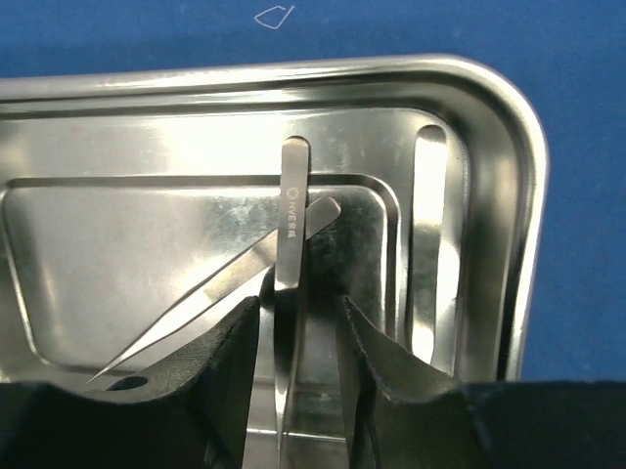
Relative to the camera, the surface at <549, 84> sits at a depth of 12.0 centimetres.
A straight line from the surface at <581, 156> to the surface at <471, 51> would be 5.0 centimetres long.
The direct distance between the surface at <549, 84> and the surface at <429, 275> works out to 7.4 centimetres.
